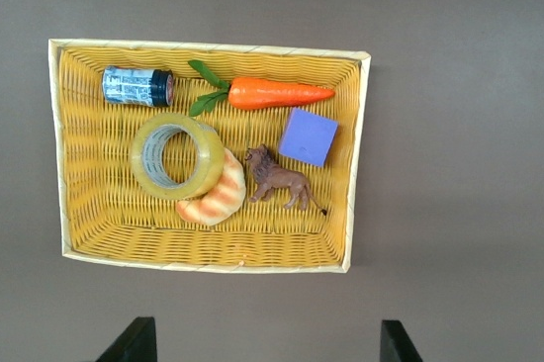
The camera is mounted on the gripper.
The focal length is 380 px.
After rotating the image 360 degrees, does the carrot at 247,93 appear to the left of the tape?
No
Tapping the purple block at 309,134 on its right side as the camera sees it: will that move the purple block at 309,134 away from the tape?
No
